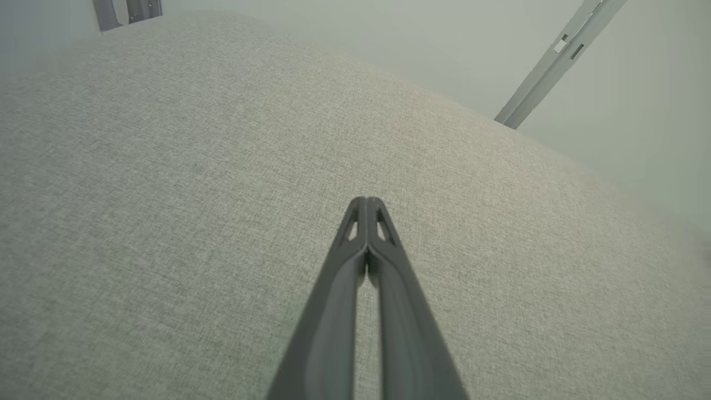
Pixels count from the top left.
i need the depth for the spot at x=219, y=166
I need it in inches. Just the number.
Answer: 7
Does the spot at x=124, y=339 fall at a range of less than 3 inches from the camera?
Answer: No.
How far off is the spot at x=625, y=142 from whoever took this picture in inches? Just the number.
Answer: 27
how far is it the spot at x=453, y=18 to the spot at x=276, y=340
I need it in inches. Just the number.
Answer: 28
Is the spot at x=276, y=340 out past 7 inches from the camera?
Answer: No.
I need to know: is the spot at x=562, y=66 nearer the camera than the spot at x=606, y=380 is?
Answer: No.
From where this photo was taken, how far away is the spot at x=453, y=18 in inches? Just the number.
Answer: 24
